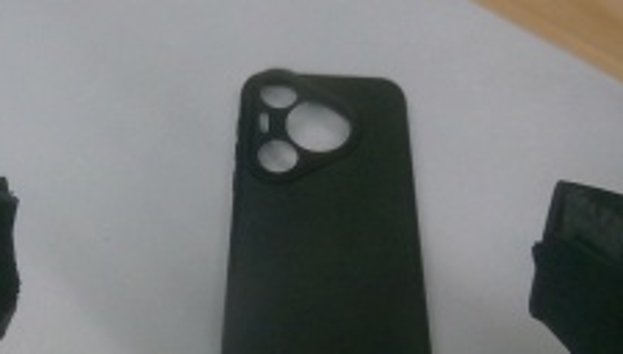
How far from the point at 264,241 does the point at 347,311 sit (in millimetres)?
42

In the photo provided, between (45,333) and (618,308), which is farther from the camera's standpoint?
(45,333)

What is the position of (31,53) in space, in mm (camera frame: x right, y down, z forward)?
(-145, -64, 293)

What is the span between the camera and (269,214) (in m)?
0.25

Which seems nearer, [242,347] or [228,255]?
[242,347]

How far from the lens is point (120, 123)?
0.28 metres

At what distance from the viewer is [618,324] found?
8.1 cm

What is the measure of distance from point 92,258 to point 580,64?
0.841 ft

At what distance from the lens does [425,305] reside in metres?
0.24

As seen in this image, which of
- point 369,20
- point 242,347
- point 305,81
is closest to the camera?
point 242,347

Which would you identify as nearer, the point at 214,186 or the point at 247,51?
the point at 214,186

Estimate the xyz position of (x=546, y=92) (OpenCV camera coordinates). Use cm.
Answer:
(11.2, -4.1, 31.5)

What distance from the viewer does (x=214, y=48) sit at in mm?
308

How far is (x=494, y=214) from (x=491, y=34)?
10.8 centimetres

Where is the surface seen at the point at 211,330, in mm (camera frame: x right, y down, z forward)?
(-39, 60, 233)

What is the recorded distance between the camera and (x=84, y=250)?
0.24 metres

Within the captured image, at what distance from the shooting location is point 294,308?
0.23 metres

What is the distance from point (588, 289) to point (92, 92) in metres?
0.25

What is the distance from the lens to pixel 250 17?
0.32 m

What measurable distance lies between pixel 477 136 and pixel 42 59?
0.22 metres

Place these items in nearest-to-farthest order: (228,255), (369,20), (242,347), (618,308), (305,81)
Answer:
(618,308)
(242,347)
(228,255)
(305,81)
(369,20)

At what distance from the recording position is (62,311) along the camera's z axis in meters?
0.23

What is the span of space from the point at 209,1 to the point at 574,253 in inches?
10.89
